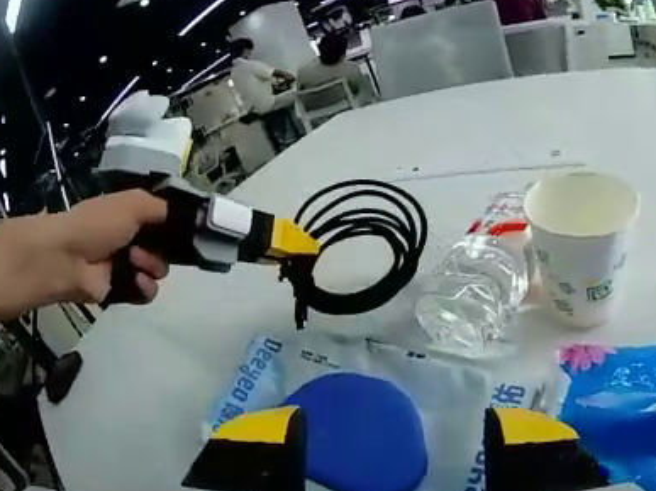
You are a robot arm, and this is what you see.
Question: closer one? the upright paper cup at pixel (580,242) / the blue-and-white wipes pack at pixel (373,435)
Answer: It's the upright paper cup.

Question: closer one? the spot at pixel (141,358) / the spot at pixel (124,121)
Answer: It's the spot at pixel (124,121).

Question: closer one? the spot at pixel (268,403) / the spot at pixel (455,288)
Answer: It's the spot at pixel (455,288).

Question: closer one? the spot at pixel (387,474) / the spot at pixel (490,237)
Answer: It's the spot at pixel (387,474).

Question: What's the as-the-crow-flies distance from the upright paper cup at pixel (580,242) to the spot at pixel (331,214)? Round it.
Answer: Roughly 38cm in a straight line.

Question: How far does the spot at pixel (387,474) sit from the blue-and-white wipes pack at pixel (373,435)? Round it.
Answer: It's about 3cm.

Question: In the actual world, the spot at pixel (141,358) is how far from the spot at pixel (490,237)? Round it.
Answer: Around 42cm.

